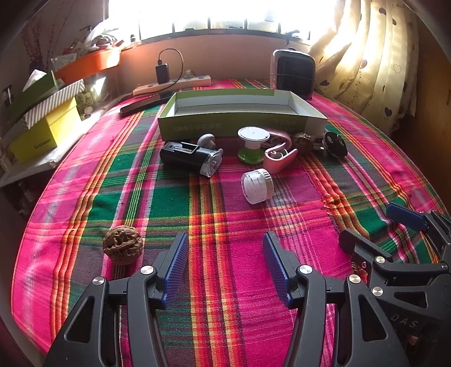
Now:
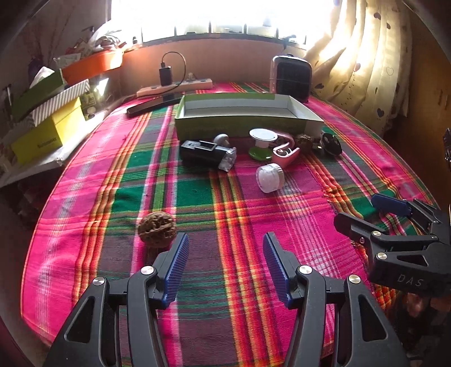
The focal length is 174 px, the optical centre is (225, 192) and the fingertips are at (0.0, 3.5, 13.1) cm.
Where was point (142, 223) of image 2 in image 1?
[105, 238]
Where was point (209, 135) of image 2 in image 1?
[196, 135]
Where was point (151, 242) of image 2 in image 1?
[114, 258]
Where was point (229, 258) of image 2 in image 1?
[198, 283]
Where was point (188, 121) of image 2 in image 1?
[173, 120]
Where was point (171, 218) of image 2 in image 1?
[135, 234]
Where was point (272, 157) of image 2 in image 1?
[264, 160]
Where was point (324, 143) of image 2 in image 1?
[327, 143]
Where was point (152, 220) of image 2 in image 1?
[114, 236]
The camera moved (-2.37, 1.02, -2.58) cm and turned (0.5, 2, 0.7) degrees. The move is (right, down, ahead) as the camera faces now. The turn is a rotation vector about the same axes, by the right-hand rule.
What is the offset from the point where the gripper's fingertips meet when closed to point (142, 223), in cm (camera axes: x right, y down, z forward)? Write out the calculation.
In image 1: (105, 238)
Lens distortion: too large to triangulate
Depth ~ 12.1 cm
Right of the camera ~ -6.3 cm
Down from the camera ~ 2.4 cm
From the fingertips = (right, down, depth) - fingertips = (-6.3, 2.4, 12.1) - (0.0, 3.5, 13.1) = (-6.3, -1.1, -1.0) cm
Between the fingers? no
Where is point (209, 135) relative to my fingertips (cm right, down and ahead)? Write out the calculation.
In image 1: (196, 135)
Lens distortion: small
Corrected for the turn = (196, 135) rotated by (-0.5, -2, -0.7) degrees = (189, 137)
Parallax in x = 189 - 209 = -20 px
Pixels from centre = 189 - 225 = -36 px
Depth = (focal length * move right - pixels from centre * move ahead) / parallax = (174 * (-2.37) - (-36) * (-2.58)) / (-20) = (-412.38 - 92.88) / (-20) = -505.26 / (-20) = 25.3 cm
Right of the camera ~ -2.5 cm
Down from the camera ~ -8.4 cm
From the fingertips = (right, down, depth) - fingertips = (-2.5, -8.4, 25.3) - (0.0, 3.5, 13.1) = (-2.5, -11.9, 12.2) cm
Between the fingers? no
